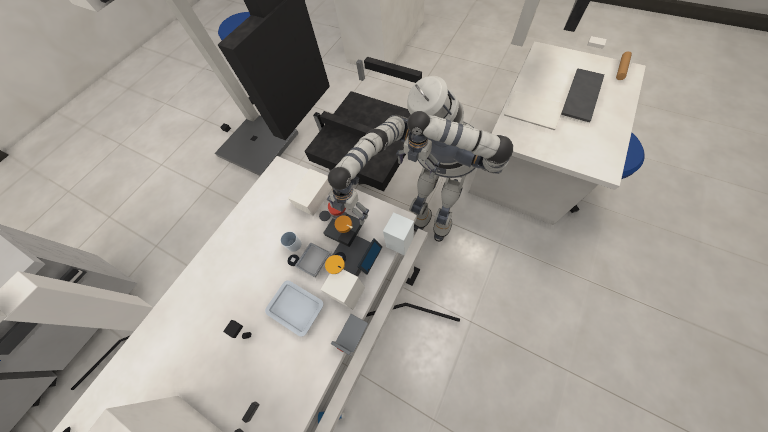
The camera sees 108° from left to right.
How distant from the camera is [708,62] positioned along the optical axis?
2667 millimetres

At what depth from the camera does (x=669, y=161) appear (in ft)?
7.353

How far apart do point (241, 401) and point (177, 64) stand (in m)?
3.833

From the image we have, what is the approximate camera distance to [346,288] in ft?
3.257

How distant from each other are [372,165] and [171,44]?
3607mm

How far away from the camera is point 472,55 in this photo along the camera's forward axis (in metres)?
2.968

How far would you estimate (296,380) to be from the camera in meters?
1.039

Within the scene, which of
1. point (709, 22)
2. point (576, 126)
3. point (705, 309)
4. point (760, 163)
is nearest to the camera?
point (576, 126)

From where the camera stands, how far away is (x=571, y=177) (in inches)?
64.35

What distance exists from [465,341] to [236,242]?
1.458m

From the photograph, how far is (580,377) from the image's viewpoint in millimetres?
1663

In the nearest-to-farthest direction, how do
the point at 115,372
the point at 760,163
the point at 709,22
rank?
the point at 115,372, the point at 760,163, the point at 709,22

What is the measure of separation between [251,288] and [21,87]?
12.424 ft

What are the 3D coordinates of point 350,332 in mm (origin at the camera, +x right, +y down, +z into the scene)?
(-129, 447, 1086)

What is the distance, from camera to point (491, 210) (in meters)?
2.176

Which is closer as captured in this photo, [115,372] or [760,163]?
[115,372]

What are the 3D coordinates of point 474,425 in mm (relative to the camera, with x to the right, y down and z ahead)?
(513, 1187, 1603)

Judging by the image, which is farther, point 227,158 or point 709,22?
point 709,22

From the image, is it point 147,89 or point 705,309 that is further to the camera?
point 147,89

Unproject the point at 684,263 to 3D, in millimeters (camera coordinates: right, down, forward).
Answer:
(2015, 318, 1897)

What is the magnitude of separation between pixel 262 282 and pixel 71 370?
1.883m

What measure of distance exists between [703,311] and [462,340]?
1506 millimetres

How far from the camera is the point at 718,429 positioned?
4.967 feet
